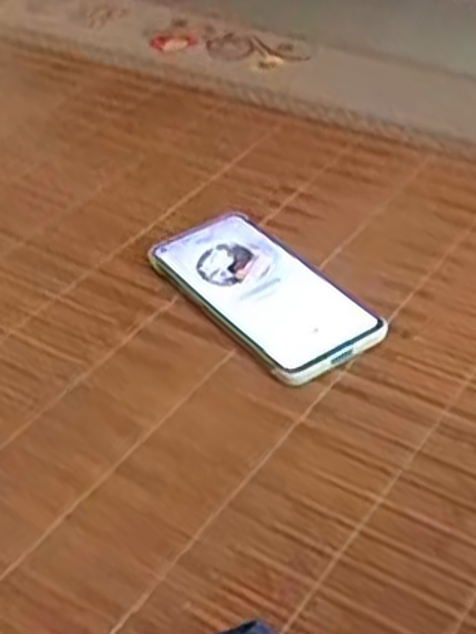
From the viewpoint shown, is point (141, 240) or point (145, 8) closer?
point (141, 240)

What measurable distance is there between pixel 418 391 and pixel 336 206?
0.20 m

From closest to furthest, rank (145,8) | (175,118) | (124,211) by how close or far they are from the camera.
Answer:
(124,211) → (175,118) → (145,8)

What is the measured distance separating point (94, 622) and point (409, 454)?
0.590ft

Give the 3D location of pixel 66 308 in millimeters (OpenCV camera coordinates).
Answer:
(-107, -5, 589)

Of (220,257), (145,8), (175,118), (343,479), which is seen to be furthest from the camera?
(145,8)

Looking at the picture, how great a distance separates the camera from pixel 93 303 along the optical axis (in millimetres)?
589

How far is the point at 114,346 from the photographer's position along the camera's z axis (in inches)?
21.87

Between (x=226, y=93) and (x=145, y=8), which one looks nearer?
(x=226, y=93)

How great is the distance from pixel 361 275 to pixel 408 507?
0.19 m

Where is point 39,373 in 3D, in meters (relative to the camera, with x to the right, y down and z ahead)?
(-0.115, 0.033, 0.540)

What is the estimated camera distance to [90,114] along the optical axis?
2.623 feet

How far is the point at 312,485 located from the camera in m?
0.46

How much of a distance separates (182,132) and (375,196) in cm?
18.1

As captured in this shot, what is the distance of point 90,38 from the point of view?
89.9 centimetres

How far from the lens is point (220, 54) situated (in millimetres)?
857

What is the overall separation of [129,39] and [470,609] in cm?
65.9

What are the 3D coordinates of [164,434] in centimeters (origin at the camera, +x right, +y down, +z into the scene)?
(-3.9, 6.3, 49.4)

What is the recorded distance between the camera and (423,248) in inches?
24.32

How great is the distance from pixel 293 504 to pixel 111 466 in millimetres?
97

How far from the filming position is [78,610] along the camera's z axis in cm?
40.9

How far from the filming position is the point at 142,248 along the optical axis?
0.64m
